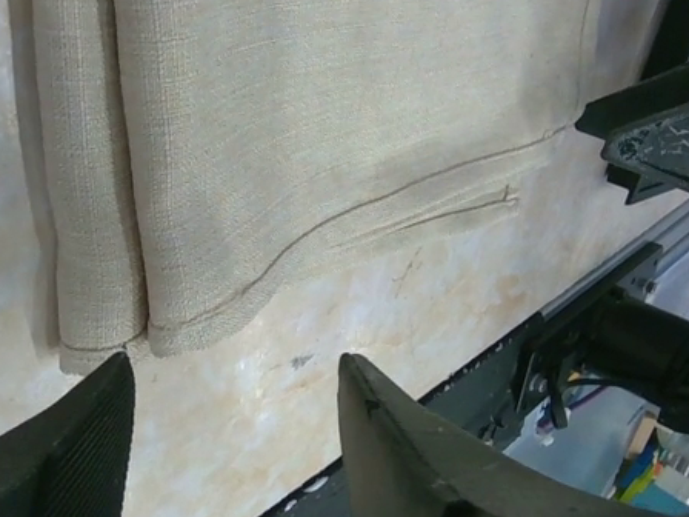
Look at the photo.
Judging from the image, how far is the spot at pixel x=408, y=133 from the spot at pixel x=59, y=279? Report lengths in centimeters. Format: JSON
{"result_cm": 14.4}
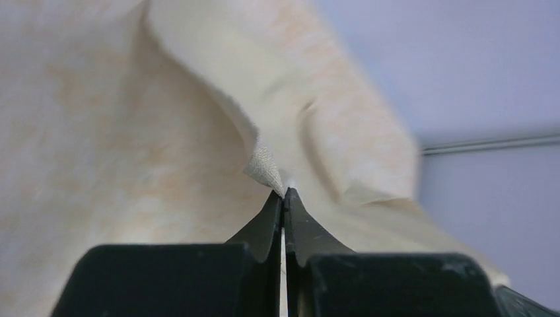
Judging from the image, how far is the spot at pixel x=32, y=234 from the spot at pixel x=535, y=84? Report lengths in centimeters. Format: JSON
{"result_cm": 97.5}
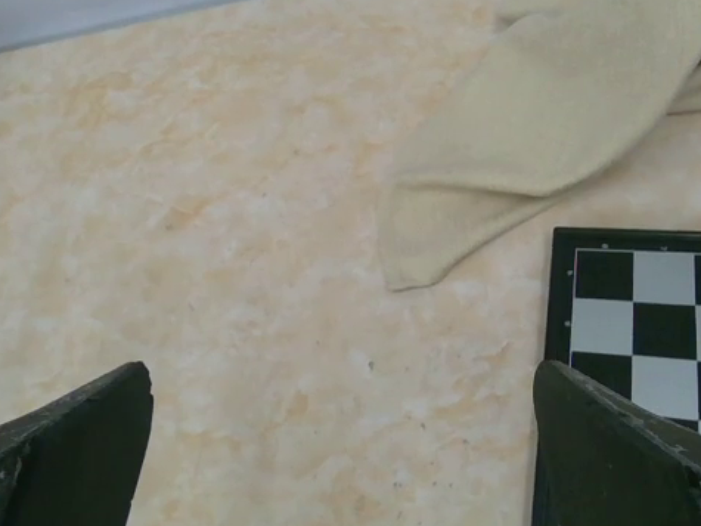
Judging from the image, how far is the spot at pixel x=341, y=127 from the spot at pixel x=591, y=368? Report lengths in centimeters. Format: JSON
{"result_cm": 28.9}
